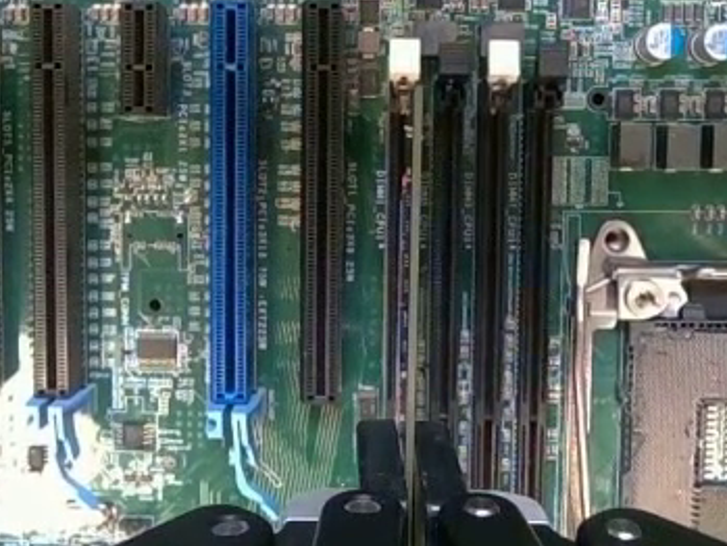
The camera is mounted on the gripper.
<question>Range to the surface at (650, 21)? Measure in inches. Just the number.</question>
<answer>7.2</answer>
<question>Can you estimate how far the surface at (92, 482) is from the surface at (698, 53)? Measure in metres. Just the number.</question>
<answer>0.174</answer>
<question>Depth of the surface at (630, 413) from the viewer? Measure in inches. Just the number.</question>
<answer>7.7</answer>
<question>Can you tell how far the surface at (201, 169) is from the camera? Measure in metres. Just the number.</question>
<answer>0.190</answer>
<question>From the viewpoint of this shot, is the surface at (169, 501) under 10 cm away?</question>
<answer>No</answer>
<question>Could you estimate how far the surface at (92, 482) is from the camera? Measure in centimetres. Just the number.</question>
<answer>20.1</answer>
